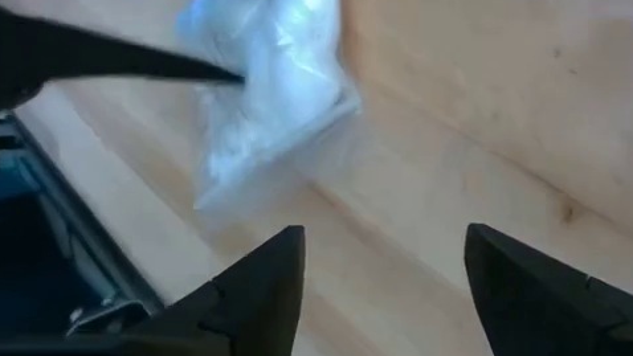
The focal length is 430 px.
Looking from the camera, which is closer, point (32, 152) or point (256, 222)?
point (256, 222)

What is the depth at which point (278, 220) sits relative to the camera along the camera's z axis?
0.646 feet

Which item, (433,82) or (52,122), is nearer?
(433,82)

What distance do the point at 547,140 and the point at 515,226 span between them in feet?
0.09

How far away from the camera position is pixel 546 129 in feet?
0.38

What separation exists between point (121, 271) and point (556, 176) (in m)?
0.28

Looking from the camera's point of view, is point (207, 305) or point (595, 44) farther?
point (595, 44)

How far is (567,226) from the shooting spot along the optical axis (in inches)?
4.54

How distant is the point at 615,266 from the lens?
0.356 feet

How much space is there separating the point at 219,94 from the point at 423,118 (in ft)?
0.31

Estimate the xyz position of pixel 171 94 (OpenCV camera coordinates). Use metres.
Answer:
(-0.078, -0.045, 0.241)

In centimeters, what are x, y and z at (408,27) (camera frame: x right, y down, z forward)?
(3.0, -4.9, 14.0)

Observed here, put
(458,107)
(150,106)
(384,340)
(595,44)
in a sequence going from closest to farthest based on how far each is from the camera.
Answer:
(595,44) < (458,107) < (384,340) < (150,106)

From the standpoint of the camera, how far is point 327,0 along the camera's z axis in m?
0.16

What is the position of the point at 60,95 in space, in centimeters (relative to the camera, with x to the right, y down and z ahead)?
(-19.7, -6.3, 34.9)

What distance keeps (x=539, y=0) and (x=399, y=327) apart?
0.12 meters

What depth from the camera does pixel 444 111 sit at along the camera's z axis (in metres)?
0.14

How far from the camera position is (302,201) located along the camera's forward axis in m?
0.18

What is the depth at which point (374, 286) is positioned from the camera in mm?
166

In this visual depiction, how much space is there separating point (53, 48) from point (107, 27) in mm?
159

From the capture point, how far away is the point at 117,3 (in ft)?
0.87

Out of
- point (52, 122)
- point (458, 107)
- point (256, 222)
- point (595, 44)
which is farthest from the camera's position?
point (52, 122)
